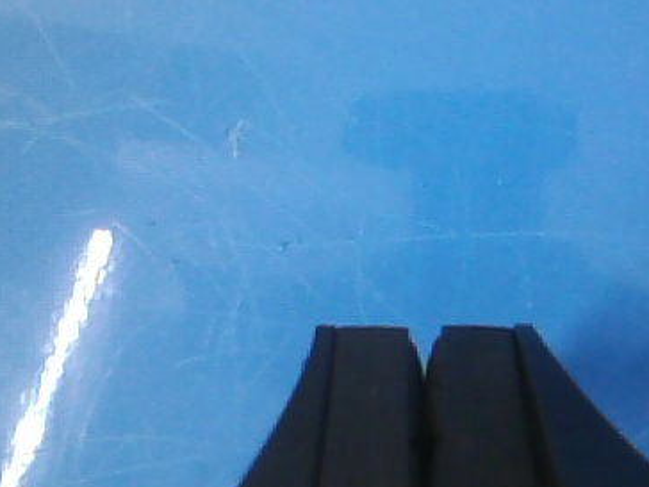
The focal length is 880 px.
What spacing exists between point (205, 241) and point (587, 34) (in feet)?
0.289

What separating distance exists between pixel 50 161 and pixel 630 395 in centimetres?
12.4

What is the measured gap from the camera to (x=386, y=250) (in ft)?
0.574

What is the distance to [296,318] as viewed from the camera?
0.582 ft

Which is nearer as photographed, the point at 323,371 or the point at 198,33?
the point at 323,371

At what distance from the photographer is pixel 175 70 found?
0.611 ft

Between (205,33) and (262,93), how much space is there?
18 millimetres

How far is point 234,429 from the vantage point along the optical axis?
0.578 feet

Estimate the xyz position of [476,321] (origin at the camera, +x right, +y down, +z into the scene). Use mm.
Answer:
(30, 15, 173)

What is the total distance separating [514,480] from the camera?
0.083 meters

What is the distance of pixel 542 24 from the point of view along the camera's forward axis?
17.4cm

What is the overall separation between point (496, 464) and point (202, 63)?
124mm

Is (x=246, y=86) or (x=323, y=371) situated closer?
(x=323, y=371)

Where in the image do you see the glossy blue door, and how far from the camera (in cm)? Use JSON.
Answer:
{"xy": [423, 25], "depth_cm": 17.9}

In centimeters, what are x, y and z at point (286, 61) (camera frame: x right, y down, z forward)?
(-0.8, -3.8, 18.3)

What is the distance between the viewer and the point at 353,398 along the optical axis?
0.312 feet

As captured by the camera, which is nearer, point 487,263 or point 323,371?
point 323,371

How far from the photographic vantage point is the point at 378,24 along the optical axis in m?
0.181
